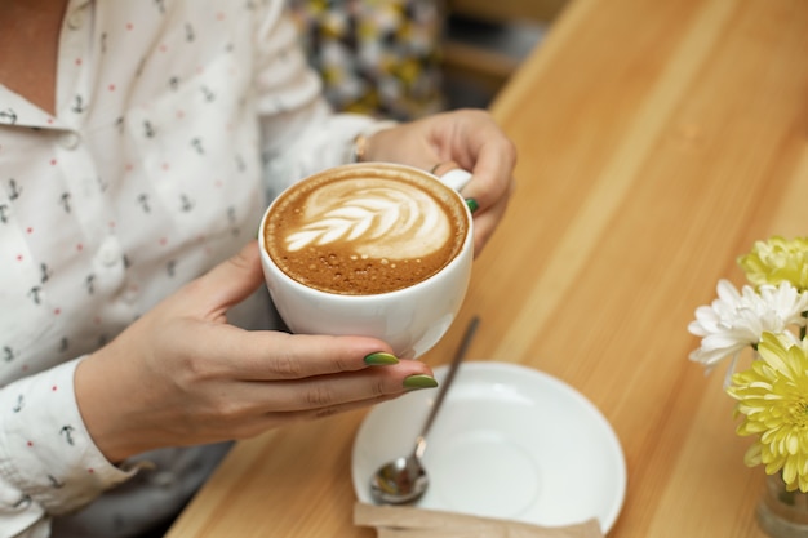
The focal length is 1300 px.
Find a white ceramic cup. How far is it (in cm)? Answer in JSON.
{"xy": [380, 310], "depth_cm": 61.8}
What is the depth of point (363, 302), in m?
0.615
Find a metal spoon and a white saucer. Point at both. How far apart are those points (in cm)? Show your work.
Metal spoon: at (409, 467), depth: about 72.5 cm
White saucer: at (502, 447), depth: about 75.6 cm
Difference in the image plane: about 5.4 cm
Depth difference = 75.6 - 72.5 = 3.1 cm
Straight-line distance = sqrt(difference in the image plane^2 + depth difference^2) = sqrt(5.4^2 + 3.1^2) = 6.2 cm
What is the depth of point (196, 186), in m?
0.844
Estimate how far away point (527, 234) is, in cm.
87.8
